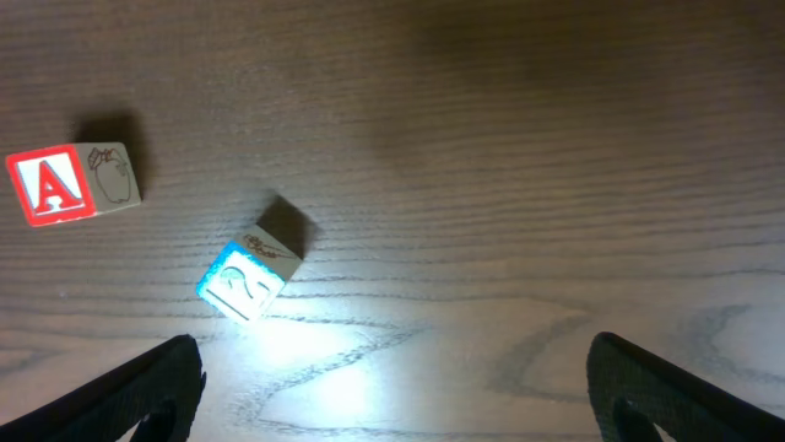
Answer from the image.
To grab the block seen at (71, 178), do I steer left or right?
Left
What is the vertical displacement of the block seen at (71, 178) from the gripper axis in the gripper's frame in cm? No need to be exact.
Up: 2 centimeters
Robot, how far forward along the tool axis is the block seen at (71, 178) from your fingertips in cm? No need to be exact.
8 centimeters
